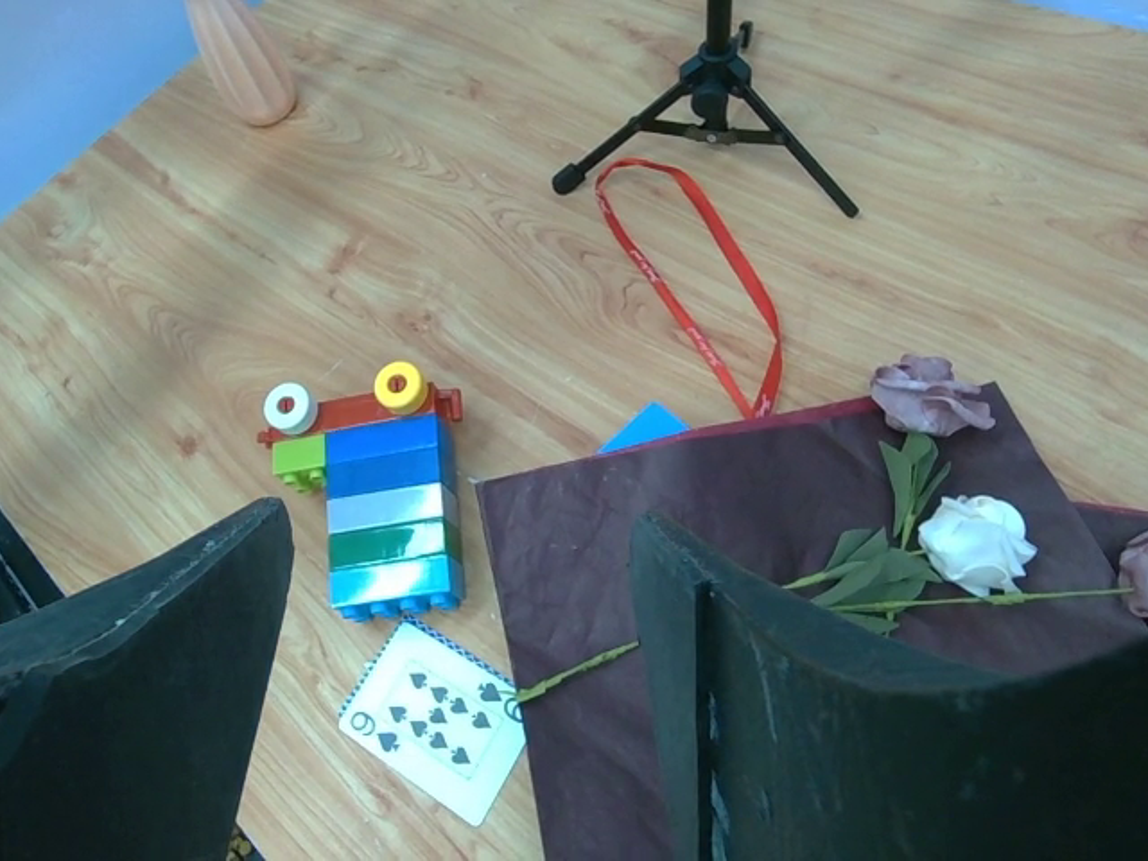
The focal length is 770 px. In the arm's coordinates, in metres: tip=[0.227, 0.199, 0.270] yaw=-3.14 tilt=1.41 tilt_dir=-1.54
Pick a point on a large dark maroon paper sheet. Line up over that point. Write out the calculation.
Large dark maroon paper sheet: pixel (772, 483)
Spot straight below the gripper: (589, 728)
Error right in the picture ≈ 0.100 m
Error up in the picture ≈ 0.111 m
Picture right, in the arm's axes = (cos(yaw), sin(yaw)) = (cos(-3.14), sin(-3.14)) = (-1.000, -0.002)
Picture up, in the arm's axes = (-sin(yaw), cos(yaw)) = (0.002, -1.000)
Move = error right × picture right + error up × picture up = 0.100 × (-1.000, -0.002) + 0.111 × (0.002, -1.000) = (-0.100, -0.111) m
New position = tip + move = (0.227, 0.199) + (-0.100, -0.111) = (0.127, 0.088) m
Distance to move = √((-0.100)² + (-0.111)²) = 0.149 m
Lined up before the move (within 0.02 m)? 0.149 ≥ 0.02, so no
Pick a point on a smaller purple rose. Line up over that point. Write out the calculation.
Smaller purple rose: pixel (930, 404)
Spot straight below the gripper: (589, 728)
Error right in the picture ≈ 0.175 m
Error up in the picture ≈ 0.136 m
Picture right, in the arm's axes = (cos(yaw), sin(yaw)) = (cos(-3.14), sin(-3.14)) = (-1.000, -0.002)
Picture up, in the arm's axes = (-sin(yaw), cos(yaw)) = (0.002, -1.000)
Move = error right × picture right + error up × picture up = 0.175 × (-1.000, -0.002) + 0.136 × (0.002, -1.000) = (-0.175, -0.136) m
New position = tip + move = (0.227, 0.199) + (-0.175, -0.136) = (0.052, 0.063) m
Distance to move = √((-0.175)² + (-0.136)²) = 0.222 m
Lined up before the move (within 0.02 m)? 0.222 ≥ 0.02, so no
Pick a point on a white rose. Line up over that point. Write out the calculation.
White rose: pixel (973, 542)
Spot straight below the gripper: (589, 728)
Error right in the picture ≈ 0.174 m
Error up in the picture ≈ 0.066 m
Picture right, in the arm's axes = (cos(yaw), sin(yaw)) = (cos(-3.14), sin(-3.14)) = (-1.000, -0.002)
Picture up, in the arm's axes = (-sin(yaw), cos(yaw)) = (0.002, -1.000)
Move = error right × picture right + error up × picture up = 0.174 × (-1.000, -0.002) + 0.066 × (0.002, -1.000) = (-0.174, -0.066) m
New position = tip + move = (0.227, 0.199) + (-0.174, -0.066) = (0.053, 0.133) m
Distance to move = √((-0.174)² + (-0.066)²) = 0.186 m
Lined up before the move (within 0.02 m)? 0.186 ≥ 0.02, so no
